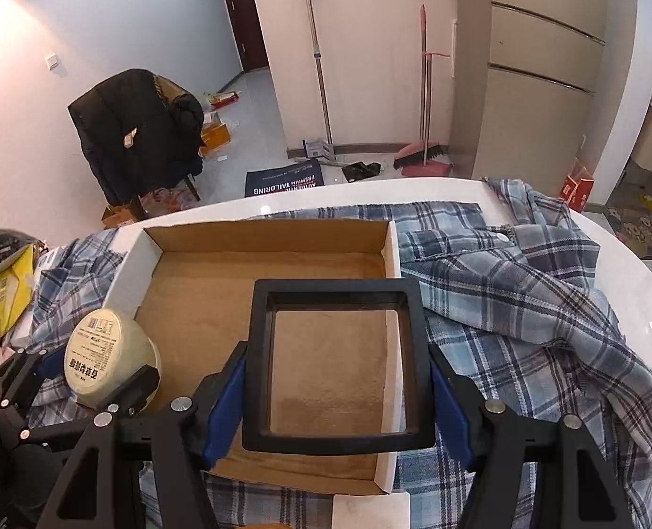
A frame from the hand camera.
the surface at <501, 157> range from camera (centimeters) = 100.5
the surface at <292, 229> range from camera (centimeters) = 22.9
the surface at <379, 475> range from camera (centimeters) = 12.8
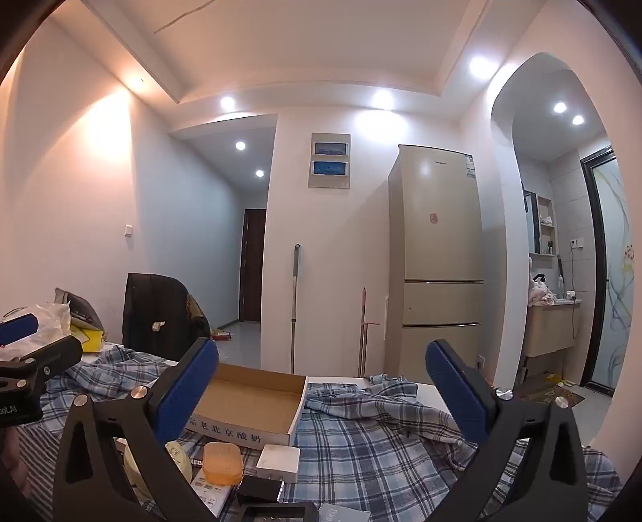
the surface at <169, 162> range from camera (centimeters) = 216.1
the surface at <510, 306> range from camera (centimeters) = 127.8
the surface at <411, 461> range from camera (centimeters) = 22.5
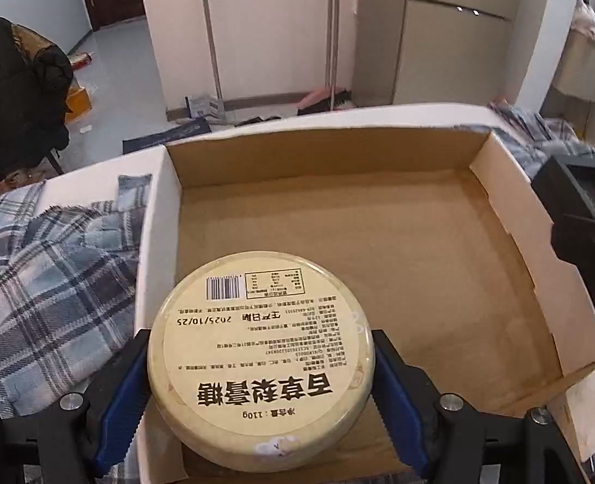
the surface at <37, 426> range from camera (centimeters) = 5.5
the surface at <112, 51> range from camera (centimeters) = 231.1
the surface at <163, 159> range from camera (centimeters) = 17.7
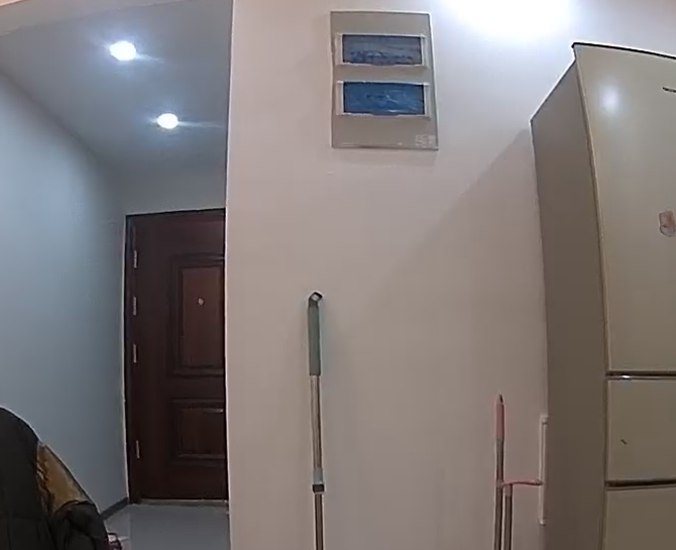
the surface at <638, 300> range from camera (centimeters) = 130.3
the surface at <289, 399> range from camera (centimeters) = 174.3
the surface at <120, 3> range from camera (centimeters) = 220.3
